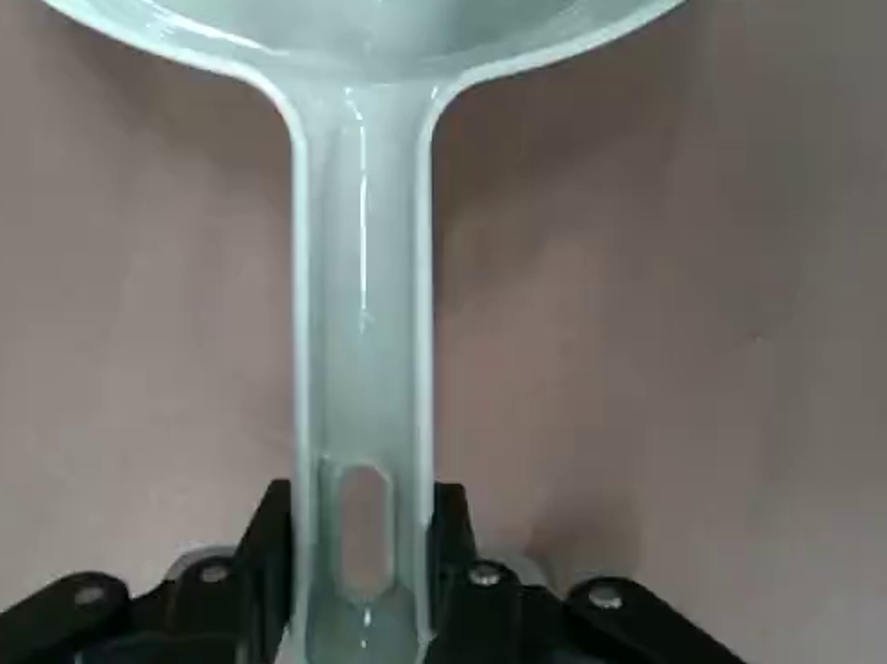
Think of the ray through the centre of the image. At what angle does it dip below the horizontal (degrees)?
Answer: 78
